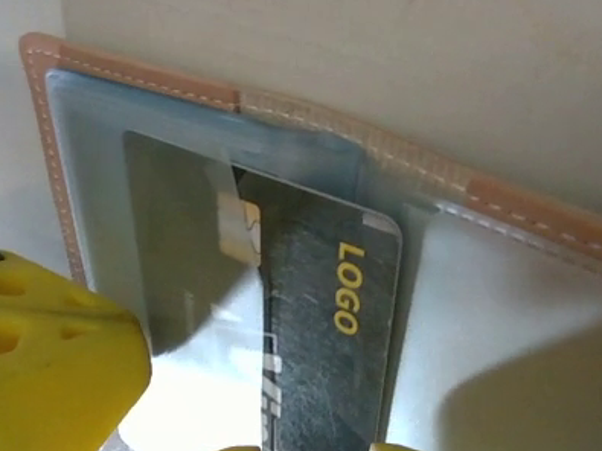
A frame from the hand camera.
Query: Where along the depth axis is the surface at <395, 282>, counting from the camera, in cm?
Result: 8.8
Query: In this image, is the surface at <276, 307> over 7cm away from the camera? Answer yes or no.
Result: yes
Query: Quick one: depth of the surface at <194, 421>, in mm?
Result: 137
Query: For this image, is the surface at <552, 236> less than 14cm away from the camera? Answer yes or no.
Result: yes
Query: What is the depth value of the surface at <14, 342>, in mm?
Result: 106
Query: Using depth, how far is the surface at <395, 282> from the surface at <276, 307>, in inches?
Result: 1.0
